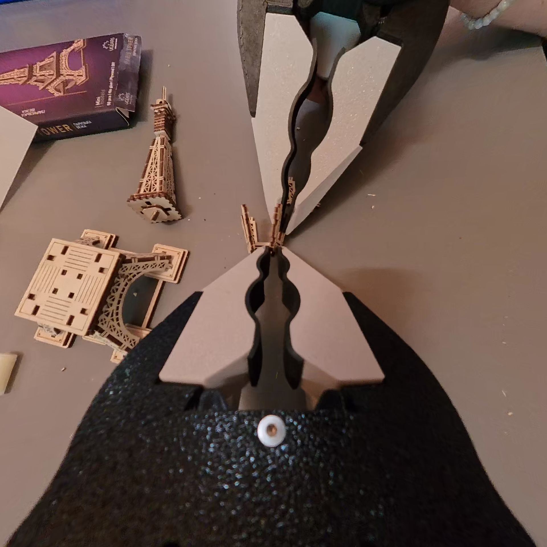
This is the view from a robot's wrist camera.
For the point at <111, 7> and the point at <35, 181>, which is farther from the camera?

the point at <111, 7>

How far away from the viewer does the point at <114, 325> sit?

around 13.4 centimetres

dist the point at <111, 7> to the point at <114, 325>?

around 34.2 centimetres

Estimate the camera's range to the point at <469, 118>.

around 17.8 centimetres

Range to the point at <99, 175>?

around 19.1 centimetres

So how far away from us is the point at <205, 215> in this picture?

around 17.5 centimetres

